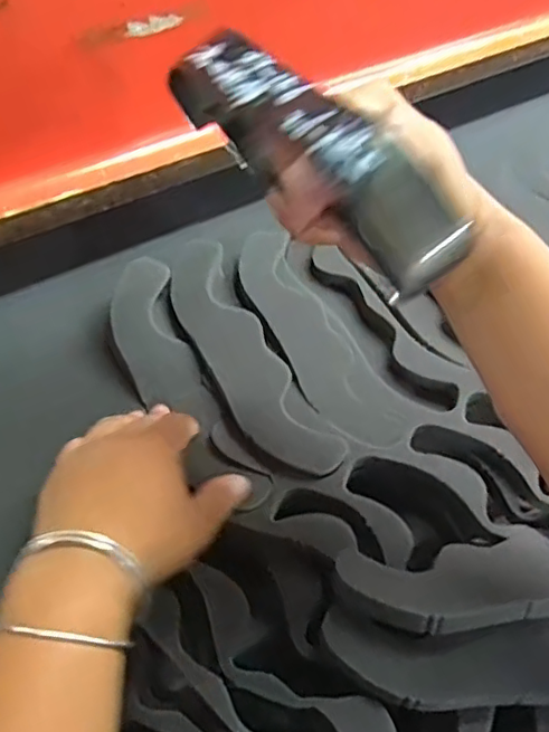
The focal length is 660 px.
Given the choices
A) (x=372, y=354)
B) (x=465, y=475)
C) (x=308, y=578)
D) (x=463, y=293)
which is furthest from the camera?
(x=372, y=354)

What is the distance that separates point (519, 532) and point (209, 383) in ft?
0.742

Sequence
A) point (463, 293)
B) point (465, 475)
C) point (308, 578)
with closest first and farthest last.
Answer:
1. point (463, 293)
2. point (308, 578)
3. point (465, 475)

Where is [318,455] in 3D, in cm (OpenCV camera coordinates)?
(2.8, 5.9, 43.2)

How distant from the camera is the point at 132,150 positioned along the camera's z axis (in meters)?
0.496

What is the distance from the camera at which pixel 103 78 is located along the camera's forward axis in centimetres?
45.0

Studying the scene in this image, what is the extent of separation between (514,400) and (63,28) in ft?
1.146

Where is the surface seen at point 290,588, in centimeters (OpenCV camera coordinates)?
(0.9, 13.5, 39.5)

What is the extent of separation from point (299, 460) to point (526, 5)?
1.634 feet

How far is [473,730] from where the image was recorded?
0.354m

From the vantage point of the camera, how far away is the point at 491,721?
14.07 inches

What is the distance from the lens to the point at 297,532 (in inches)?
15.99

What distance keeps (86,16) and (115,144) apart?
92 mm

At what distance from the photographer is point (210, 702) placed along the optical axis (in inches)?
13.66

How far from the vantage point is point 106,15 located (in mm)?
420

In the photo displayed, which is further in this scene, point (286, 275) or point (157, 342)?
point (286, 275)

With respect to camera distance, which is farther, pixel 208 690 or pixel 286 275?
pixel 286 275

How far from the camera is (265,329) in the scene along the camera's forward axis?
0.485 meters

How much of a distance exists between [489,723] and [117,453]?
0.250m

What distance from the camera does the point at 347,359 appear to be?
0.485 meters

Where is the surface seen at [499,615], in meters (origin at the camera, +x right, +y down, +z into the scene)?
(0.125, 0.139, 0.369)

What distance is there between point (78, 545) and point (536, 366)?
0.767 ft

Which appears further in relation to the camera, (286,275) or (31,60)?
(286,275)
